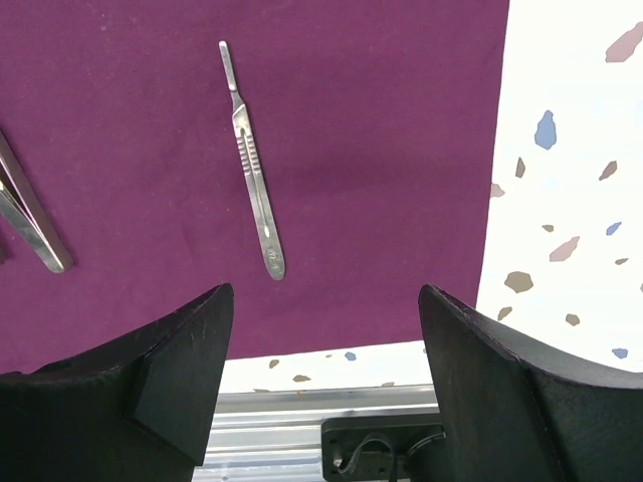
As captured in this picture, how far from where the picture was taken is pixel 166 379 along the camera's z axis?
0.09m

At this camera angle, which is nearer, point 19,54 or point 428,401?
point 19,54

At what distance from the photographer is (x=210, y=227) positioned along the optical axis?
234 millimetres

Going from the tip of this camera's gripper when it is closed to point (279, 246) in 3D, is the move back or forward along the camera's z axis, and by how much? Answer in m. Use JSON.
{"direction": "forward", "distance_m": 0.092}

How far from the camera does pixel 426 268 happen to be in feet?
0.84

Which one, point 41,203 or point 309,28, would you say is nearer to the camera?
point 309,28

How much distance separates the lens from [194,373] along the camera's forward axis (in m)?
0.11

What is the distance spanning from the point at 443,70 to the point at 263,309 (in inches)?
7.02

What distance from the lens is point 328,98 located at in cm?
20.4

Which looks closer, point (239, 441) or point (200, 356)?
point (200, 356)

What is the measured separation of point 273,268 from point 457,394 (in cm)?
16.1

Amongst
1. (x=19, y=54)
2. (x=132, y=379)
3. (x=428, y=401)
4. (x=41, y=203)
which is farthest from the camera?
(x=428, y=401)

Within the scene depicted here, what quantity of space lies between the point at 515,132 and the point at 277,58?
13.5 centimetres

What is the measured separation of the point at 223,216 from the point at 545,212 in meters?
0.20

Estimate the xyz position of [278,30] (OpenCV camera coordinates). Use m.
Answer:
(-0.024, -0.104, 0.188)

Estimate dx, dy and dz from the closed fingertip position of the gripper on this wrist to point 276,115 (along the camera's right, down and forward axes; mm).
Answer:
(-26, -87, 57)

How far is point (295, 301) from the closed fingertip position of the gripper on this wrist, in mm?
116

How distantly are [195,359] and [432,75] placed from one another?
0.18m

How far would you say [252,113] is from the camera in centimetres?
20.6

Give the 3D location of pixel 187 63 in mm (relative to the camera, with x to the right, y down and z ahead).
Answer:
(-70, -90, 193)

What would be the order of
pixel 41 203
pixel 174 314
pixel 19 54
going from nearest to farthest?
pixel 174 314 < pixel 19 54 < pixel 41 203

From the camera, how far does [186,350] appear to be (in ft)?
0.33

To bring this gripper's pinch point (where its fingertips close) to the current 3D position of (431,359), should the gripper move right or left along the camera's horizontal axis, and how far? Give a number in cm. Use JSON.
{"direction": "right", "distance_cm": 3.6}

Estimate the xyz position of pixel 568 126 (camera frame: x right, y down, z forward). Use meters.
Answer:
(0.133, -0.068, 0.219)

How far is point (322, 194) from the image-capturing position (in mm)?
228

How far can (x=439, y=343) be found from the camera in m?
0.12

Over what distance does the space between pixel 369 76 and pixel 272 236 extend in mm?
104
